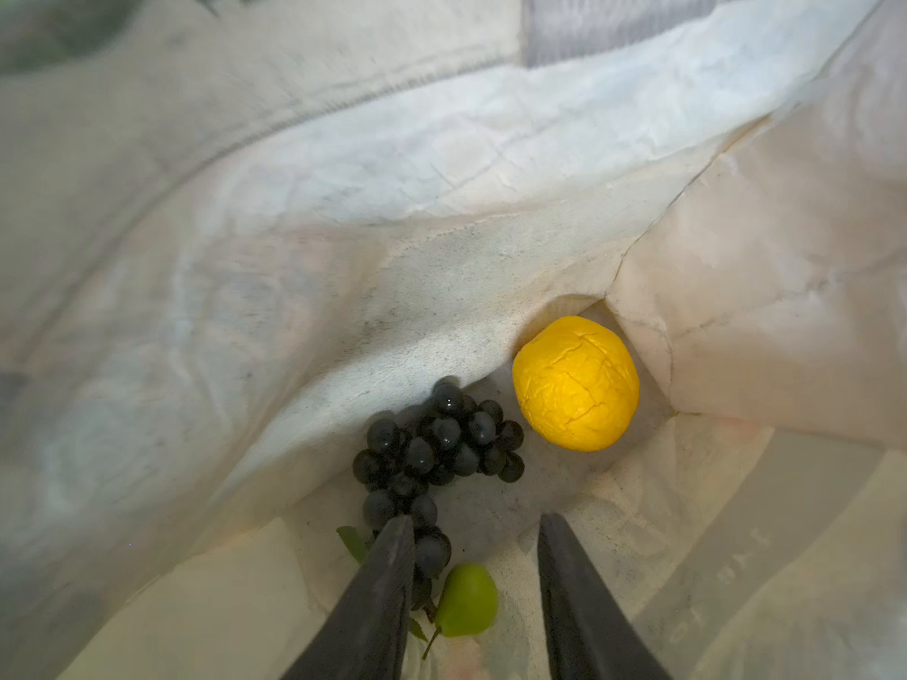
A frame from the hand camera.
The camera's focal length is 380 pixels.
<question>Answer true or false: in the wrist camera view, the gripper is to the right of the yellow fruit at column 576, row 383.</question>
<answer>false</answer>
<question>To close the sideways distance to the yellow fruit at column 576, row 383, should the arm shift left or right as seen by the wrist camera?</question>
<answer>right</answer>
<question>When handing tools across in bottom-to-top image order, which of the yellow fruit at column 576, row 383 or the green pear passes over last?</question>
<answer>the yellow fruit</answer>
